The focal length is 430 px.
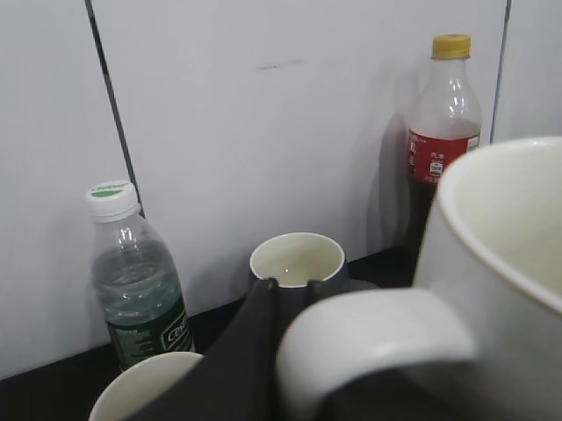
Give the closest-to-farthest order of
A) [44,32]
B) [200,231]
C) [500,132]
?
1. [44,32]
2. [200,231]
3. [500,132]

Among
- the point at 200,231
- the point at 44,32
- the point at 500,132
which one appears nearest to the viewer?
the point at 44,32

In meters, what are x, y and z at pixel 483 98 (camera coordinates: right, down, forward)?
(0.221, -0.107, 0.476)

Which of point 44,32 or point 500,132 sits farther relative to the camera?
point 500,132

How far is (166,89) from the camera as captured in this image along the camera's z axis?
32.6 centimetres

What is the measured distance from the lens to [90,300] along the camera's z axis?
361mm

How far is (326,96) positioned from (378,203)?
13.4 centimetres

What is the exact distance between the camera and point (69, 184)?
319 millimetres

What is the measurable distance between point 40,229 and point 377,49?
1.042 ft

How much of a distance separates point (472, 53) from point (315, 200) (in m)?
0.225

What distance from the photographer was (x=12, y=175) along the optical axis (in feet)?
0.991

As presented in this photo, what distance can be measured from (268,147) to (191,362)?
194mm

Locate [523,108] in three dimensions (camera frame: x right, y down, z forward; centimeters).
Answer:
(28.4, -10.3, 51.0)

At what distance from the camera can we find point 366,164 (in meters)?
0.433

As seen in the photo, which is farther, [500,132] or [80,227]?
[500,132]

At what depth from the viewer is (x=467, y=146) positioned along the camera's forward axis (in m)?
0.376

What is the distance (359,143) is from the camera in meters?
0.421

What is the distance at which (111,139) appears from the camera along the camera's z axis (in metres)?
0.320

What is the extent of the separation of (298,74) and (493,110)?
0.830 ft

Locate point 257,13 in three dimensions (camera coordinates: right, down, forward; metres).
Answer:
(-0.018, -0.142, 0.337)

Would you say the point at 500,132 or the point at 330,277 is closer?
the point at 330,277

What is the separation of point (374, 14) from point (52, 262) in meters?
0.337

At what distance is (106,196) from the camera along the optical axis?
10.56 inches
